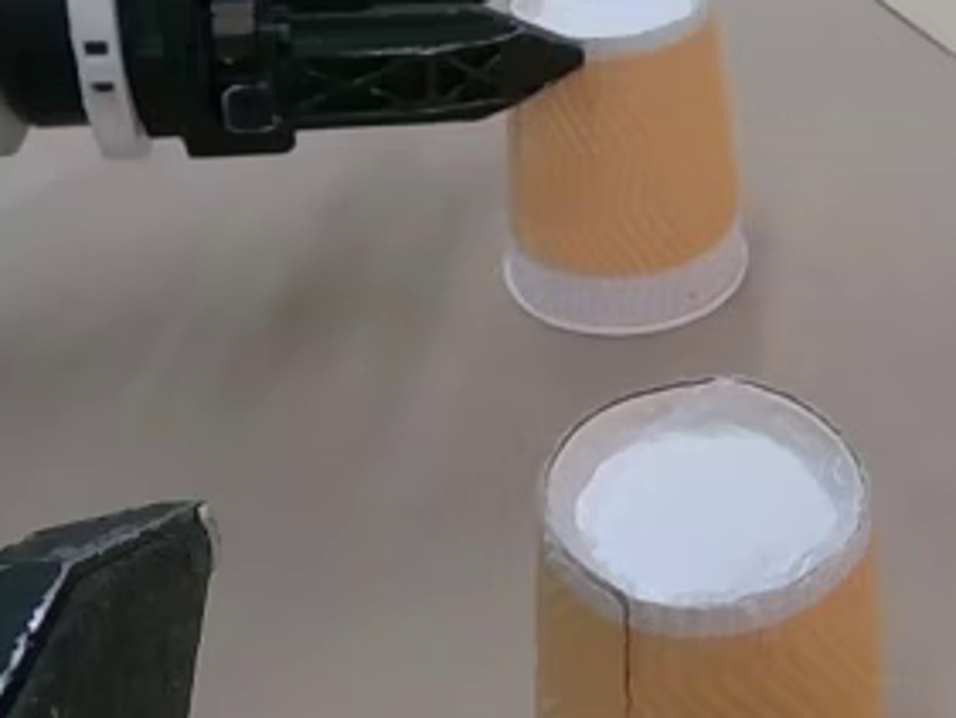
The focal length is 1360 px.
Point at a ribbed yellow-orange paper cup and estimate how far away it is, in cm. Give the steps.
Pixel: (705, 566)
Edge pixels: (537, 665), (881, 671)
Size in pixels = sqrt((881 - 537)^2 + (671 - 665)^2) = 344 px
Physical size ≈ 5.7 cm
Distance from the camera = focal length * physical size / size in pixels = 1360 * 5.7 / 344 = 22.5 cm
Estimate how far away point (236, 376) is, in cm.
38.5
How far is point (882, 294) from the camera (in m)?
0.390
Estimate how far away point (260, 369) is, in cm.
38.7
